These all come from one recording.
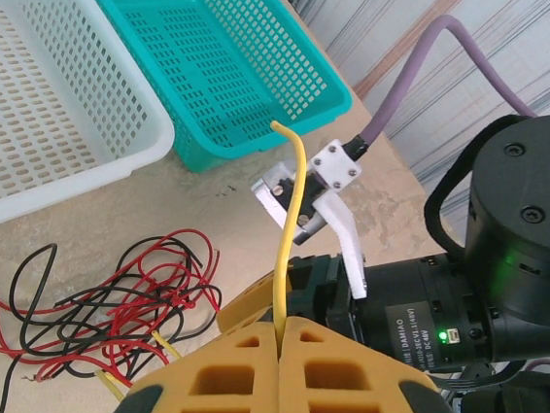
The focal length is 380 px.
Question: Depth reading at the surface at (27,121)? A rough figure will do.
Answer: 40 cm

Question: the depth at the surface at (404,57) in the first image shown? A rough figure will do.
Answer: 71 cm

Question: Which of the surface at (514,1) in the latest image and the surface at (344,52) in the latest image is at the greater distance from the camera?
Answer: the surface at (344,52) in the latest image

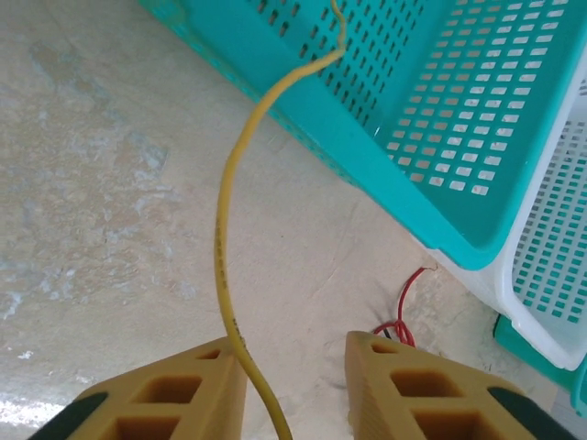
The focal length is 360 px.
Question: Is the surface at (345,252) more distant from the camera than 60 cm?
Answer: nope

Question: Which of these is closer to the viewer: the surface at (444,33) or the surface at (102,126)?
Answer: the surface at (102,126)

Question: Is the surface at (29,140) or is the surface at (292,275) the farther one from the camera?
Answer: the surface at (292,275)

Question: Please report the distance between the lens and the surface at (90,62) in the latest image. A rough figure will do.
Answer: 16 cm

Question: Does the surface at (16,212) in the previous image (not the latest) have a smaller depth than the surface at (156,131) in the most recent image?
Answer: nope

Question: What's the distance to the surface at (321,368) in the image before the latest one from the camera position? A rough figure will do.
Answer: 7 cm

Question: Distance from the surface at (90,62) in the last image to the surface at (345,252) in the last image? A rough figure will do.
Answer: 21 cm

